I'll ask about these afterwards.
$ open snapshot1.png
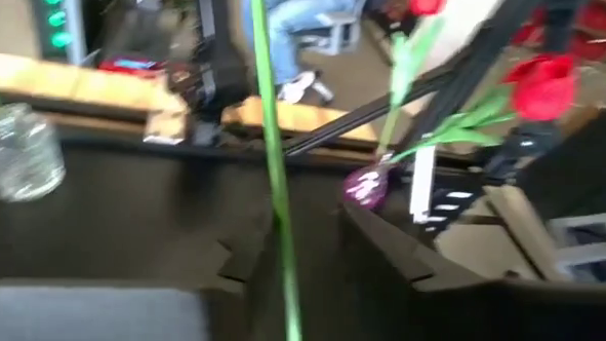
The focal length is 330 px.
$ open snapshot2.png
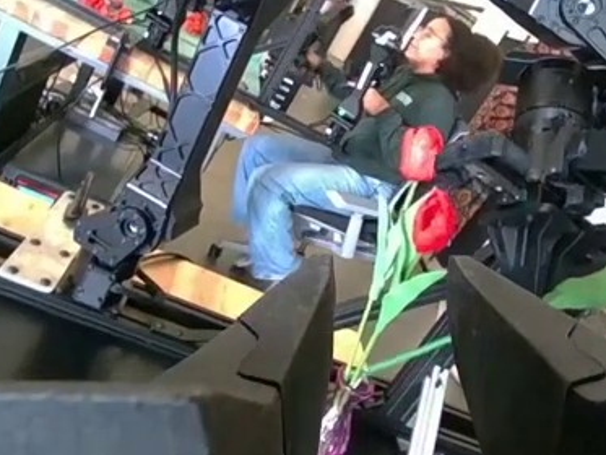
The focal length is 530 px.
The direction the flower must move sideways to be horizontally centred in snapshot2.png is left.
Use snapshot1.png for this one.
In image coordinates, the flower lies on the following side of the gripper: right.
